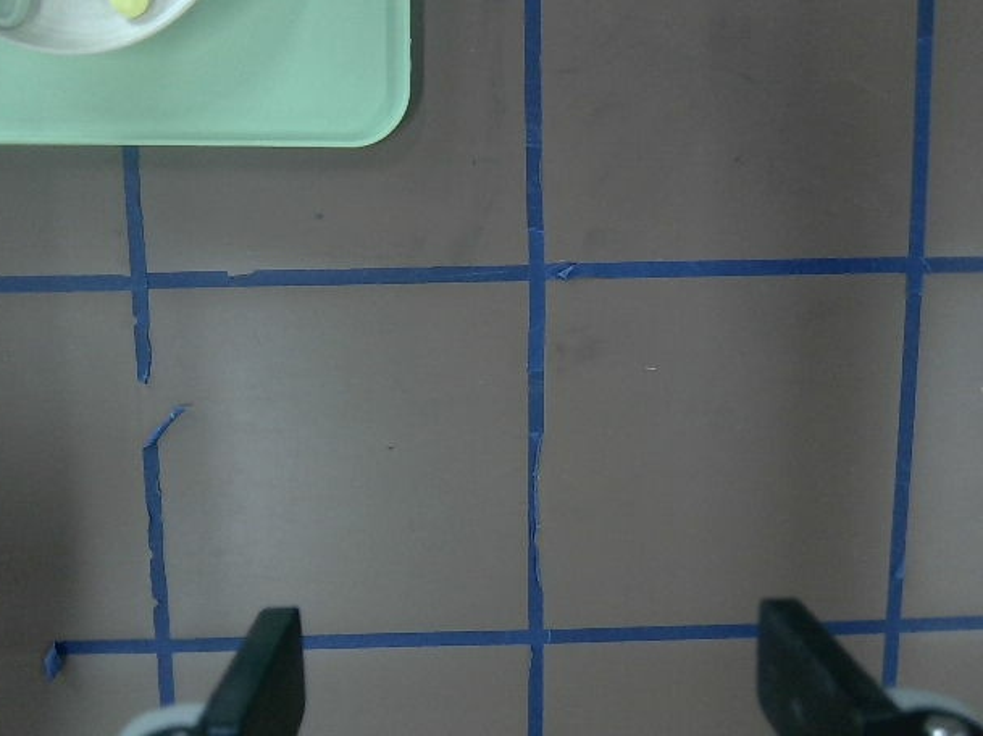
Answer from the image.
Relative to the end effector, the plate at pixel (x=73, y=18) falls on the left.
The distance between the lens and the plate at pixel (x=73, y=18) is 0.437 metres.
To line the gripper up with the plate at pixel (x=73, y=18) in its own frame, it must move 0.223 metres up.
